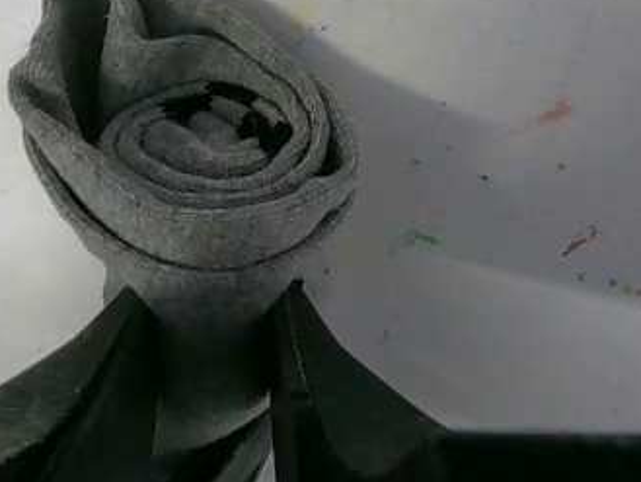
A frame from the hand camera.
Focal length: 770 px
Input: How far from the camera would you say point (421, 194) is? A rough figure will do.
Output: about 153 millimetres
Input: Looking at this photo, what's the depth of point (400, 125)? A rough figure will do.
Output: about 145 millimetres
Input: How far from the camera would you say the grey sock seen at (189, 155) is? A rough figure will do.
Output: about 130 millimetres
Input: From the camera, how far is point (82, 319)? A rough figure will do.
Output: about 214 millimetres
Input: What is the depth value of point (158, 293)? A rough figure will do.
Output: about 129 millimetres
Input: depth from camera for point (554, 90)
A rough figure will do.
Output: about 132 millimetres
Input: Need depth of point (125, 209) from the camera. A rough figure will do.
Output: about 120 millimetres
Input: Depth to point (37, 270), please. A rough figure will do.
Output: about 207 millimetres
